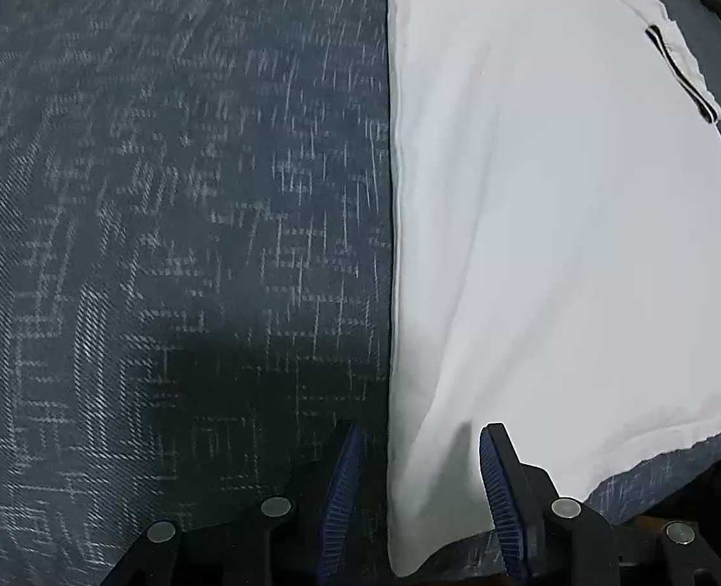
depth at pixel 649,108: 24.8cm
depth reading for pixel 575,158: 19.2cm
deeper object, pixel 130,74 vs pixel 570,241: pixel 570,241
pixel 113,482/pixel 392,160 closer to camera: pixel 113,482
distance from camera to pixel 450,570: 12.9cm
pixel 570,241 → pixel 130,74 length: 21.9cm
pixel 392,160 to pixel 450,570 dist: 17.1cm
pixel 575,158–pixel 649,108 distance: 16.2cm
